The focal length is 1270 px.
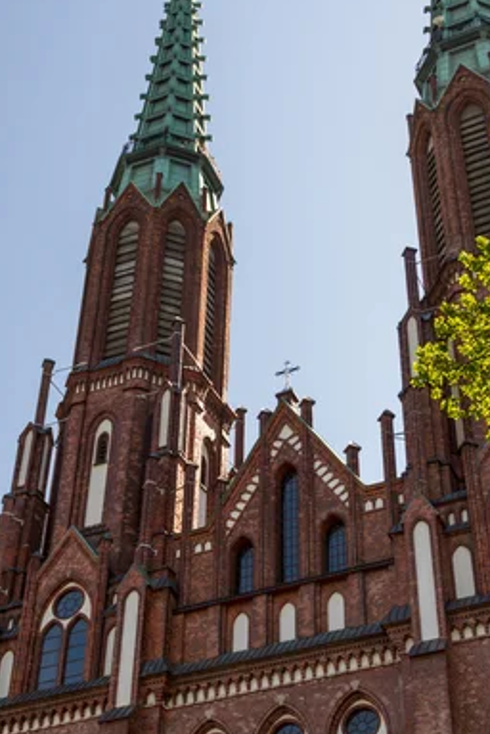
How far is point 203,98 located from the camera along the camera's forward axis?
169 feet

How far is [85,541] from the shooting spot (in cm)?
3370

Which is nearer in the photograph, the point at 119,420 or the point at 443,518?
the point at 443,518

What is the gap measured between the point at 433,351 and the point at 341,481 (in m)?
13.1

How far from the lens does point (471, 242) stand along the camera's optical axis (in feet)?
116

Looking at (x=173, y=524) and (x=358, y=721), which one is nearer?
(x=358, y=721)

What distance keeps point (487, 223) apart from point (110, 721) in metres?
17.1

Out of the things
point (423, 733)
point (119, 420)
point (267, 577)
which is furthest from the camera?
point (119, 420)

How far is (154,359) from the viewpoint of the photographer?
126 ft

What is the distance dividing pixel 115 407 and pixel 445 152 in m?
12.5

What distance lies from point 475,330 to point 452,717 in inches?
394

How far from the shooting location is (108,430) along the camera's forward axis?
37225 mm

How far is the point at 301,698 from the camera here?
27.6 m

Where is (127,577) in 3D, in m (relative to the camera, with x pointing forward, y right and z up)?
(31.35, -2.88, -5.15)

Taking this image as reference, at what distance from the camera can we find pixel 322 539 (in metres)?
30.6

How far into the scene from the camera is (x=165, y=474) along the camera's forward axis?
33981 mm

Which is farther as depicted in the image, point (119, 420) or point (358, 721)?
point (119, 420)

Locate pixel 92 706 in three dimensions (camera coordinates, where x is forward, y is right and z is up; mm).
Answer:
(29916, -3550, -7897)

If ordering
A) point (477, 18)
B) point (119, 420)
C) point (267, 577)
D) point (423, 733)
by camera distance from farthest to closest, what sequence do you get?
1. point (477, 18)
2. point (119, 420)
3. point (267, 577)
4. point (423, 733)

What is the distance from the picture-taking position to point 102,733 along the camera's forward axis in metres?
29.0

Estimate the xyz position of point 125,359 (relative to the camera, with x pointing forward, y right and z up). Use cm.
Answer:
(3836, -360, 23)

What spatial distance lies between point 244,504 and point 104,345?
378 inches

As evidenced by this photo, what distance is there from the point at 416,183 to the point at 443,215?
329cm
